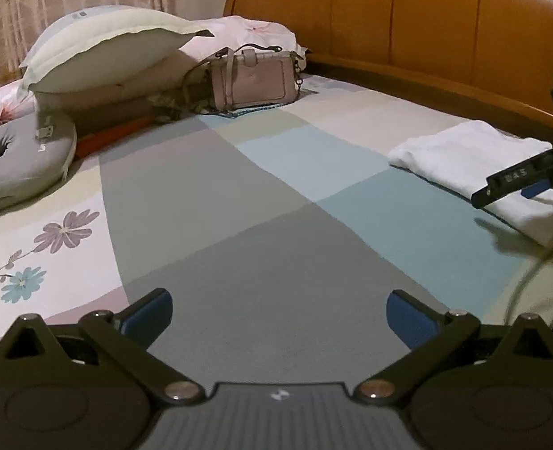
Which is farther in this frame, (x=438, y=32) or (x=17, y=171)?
(x=438, y=32)

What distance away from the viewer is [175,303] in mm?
294

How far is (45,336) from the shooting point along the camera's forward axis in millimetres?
70

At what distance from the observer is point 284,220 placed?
388 millimetres

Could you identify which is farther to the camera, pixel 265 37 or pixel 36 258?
pixel 265 37

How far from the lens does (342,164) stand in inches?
19.40

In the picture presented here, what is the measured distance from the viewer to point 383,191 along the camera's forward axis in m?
0.42

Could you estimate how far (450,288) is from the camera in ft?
0.92

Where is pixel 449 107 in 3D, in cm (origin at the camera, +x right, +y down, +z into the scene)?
(40.7, -27.3, 67.6)

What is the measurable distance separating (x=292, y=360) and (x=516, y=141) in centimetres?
48.3

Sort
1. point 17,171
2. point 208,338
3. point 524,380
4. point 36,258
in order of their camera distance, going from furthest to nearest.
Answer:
point 17,171 → point 36,258 → point 208,338 → point 524,380

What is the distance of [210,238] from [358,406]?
0.33 metres

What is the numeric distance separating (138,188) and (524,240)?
1.762 feet

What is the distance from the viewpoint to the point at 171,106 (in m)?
0.71

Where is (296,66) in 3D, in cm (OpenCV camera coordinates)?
(4.9, -39.4, 76.8)

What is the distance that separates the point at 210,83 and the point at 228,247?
554mm

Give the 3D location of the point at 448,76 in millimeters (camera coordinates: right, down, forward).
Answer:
(407, -348, 658)

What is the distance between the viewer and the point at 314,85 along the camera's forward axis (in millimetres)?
903

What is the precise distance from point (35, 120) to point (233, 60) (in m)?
0.49

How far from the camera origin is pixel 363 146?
21.43 inches

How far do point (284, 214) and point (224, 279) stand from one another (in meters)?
0.12

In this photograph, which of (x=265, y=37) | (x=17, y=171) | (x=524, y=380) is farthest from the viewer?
(x=265, y=37)
